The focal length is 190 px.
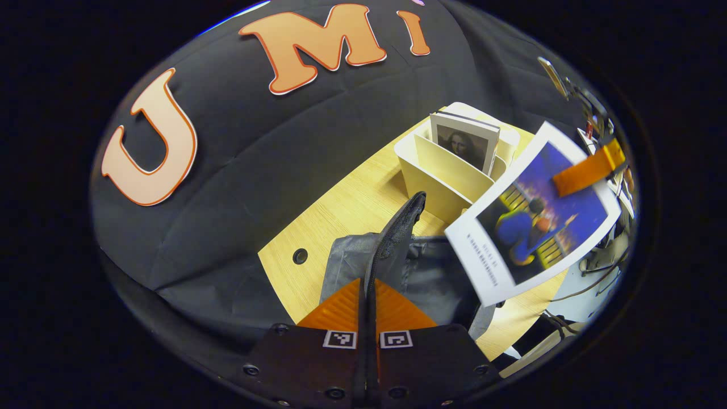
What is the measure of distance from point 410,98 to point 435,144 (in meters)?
0.348

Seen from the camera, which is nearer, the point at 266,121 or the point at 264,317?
the point at 266,121

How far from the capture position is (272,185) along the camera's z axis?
0.441m

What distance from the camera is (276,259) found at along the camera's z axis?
51.5cm

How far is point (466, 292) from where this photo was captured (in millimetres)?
297

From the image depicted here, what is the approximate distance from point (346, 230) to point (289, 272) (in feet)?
0.734

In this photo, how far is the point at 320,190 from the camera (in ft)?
1.901

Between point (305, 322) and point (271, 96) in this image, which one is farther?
point (271, 96)

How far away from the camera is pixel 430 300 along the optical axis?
1.021 feet

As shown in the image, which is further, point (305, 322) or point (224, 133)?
point (224, 133)

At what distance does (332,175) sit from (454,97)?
787mm

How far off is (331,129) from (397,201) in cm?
29.8

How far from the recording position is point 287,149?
400 mm

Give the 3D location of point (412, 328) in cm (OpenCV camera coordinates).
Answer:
(2.6, 7.1, 7.2)

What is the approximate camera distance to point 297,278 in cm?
45.6

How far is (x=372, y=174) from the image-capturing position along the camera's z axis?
609 mm

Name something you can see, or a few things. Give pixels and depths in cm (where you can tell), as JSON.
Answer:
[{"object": "grey schoolbag", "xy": [437, 267], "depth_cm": 35.3}, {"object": "blue-covered book", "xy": [534, 212]}, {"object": "cream bookshelf", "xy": [439, 176]}]

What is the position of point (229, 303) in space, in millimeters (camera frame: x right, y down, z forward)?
(-533, 436, 483)
